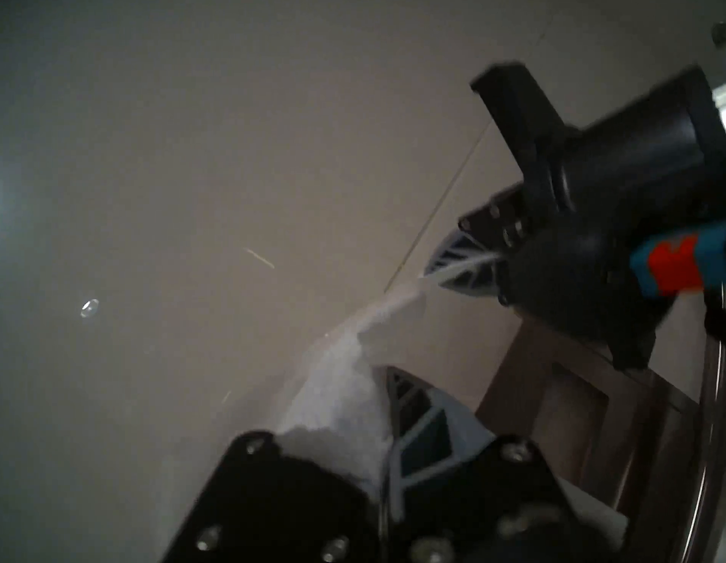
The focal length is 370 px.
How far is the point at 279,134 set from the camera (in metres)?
0.389

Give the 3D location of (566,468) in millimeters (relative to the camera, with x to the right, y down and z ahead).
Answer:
(193, 180, 324)

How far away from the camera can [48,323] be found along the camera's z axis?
0.277 m

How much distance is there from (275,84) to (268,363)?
31.6cm

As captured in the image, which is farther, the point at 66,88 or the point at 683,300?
the point at 683,300

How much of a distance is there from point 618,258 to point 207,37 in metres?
0.519

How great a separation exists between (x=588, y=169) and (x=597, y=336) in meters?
0.060

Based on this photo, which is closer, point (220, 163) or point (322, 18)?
point (220, 163)

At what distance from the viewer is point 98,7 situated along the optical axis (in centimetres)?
40.6

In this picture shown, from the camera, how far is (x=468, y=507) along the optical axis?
0.203 ft

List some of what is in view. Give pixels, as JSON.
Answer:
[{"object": "cover", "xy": [338, 390]}]

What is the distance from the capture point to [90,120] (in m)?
0.349

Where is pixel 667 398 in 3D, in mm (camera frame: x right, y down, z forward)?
(345, 135, 364)

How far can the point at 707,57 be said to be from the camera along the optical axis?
648 millimetres

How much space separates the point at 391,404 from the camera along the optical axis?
103mm

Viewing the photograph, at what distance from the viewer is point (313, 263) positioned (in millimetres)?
345

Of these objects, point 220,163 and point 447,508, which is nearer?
point 447,508

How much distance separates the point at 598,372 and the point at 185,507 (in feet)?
1.298
